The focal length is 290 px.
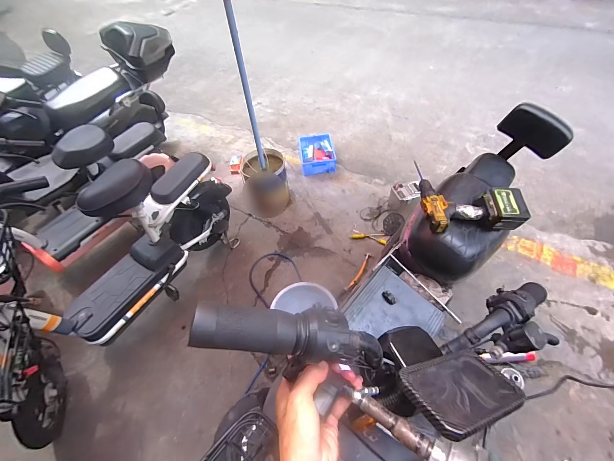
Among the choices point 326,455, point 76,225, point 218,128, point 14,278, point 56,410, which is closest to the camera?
point 326,455

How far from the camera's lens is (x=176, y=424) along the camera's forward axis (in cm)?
121.2

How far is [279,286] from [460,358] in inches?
48.96

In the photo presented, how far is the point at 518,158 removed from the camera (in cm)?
191.3

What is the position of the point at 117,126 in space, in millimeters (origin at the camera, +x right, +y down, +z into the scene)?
(-1212, -665, 1836)

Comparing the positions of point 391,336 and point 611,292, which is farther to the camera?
point 611,292

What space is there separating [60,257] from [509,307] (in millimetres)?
1938

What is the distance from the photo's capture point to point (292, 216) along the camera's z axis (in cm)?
188.0

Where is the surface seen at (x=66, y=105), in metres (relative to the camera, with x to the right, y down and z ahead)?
(-1.343, -0.697, 1.598)

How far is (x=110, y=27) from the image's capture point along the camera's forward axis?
1615 mm

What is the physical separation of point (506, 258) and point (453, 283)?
1000mm

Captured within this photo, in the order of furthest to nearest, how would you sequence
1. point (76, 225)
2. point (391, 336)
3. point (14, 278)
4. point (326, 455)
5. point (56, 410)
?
point (76, 225), point (14, 278), point (56, 410), point (391, 336), point (326, 455)

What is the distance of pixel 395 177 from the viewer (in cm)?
198.3

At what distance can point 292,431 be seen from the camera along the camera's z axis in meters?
0.309

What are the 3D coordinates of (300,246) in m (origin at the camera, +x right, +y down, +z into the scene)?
(-0.042, 0.097, 1.767)

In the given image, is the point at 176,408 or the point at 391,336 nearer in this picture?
the point at 391,336

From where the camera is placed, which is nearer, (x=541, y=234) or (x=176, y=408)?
(x=176, y=408)

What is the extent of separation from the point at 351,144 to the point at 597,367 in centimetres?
184.5

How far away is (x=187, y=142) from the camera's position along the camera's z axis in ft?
7.819

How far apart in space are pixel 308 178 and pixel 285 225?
1.507ft

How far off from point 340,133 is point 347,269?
121.0 cm

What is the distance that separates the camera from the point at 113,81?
1754 millimetres

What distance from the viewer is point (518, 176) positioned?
6.235 feet
